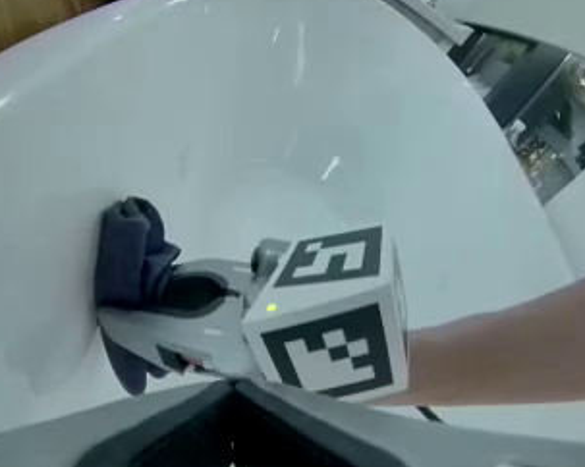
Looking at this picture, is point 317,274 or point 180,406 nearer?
point 180,406

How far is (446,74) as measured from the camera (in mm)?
783

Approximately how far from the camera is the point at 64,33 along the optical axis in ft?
0.334

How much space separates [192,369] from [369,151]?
799 mm

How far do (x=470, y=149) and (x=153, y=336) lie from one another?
0.762 m

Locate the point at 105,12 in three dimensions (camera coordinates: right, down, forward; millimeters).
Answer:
(-104, -134, 126)

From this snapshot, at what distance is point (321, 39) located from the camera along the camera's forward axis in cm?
76.4

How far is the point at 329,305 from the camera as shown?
0.116m

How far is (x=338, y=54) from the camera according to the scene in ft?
2.596

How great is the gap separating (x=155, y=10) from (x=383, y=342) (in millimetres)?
255

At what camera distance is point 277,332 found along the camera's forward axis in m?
0.121

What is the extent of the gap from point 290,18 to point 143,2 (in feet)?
2.229

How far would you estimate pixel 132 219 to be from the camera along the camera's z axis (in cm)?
16.7

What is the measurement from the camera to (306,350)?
124 millimetres

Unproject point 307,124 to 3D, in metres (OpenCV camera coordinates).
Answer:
(0.050, -0.317, 0.831)

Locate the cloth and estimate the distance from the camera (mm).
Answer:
[130, 273], 169 mm

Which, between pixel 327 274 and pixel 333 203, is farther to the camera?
pixel 333 203

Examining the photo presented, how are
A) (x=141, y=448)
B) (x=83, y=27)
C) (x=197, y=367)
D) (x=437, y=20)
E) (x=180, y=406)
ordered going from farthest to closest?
(x=437, y=20), (x=197, y=367), (x=83, y=27), (x=180, y=406), (x=141, y=448)
